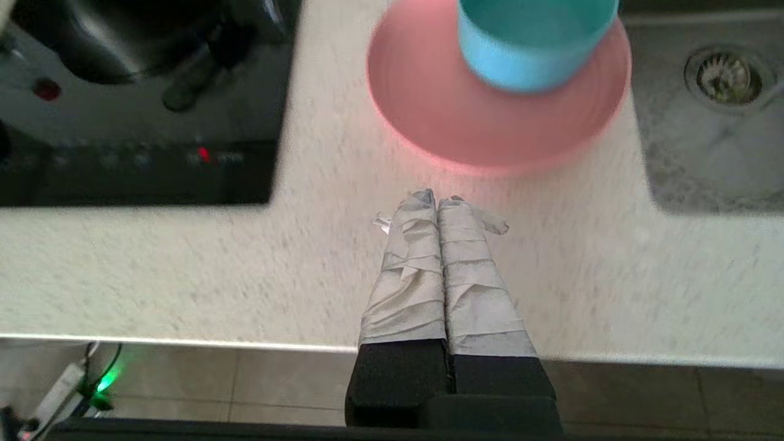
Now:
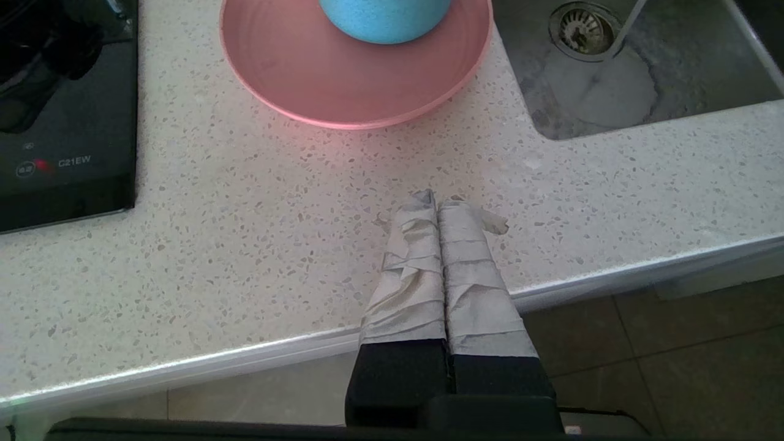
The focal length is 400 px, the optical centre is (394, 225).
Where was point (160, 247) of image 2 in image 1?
[285, 244]
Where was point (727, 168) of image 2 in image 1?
out of view
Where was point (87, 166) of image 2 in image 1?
[238, 161]
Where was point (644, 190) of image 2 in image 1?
[762, 286]
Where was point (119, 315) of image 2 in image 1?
[244, 294]
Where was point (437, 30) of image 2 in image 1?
[569, 83]
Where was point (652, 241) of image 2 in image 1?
[759, 341]
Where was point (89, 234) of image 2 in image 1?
[230, 220]
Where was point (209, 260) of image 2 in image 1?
[323, 263]
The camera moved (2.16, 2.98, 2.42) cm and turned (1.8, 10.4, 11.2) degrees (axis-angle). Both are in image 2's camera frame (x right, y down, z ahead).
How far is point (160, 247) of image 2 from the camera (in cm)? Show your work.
In image 1: (285, 244)
Lens distortion: small
Without the rotation = (285, 244) rotated by (-1.8, -10.4, -11.2) degrees = (210, 288)
Disparity in x = 210 − 160 = 50 px
Pixels from centre = 210 − 394 = -184 px
Depth = (focal length × move right − pixels from centre × move ahead) ÷ disparity = (400 × 2.16 − (-184) × 2.42) ÷ 50 = (864 − (-445.28)) ÷ 50 = 1309.28 ÷ 50 = 26.2 cm
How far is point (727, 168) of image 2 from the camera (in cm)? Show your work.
In image 1: out of view, so can't triangulate
Depth ≈ 28.0 cm
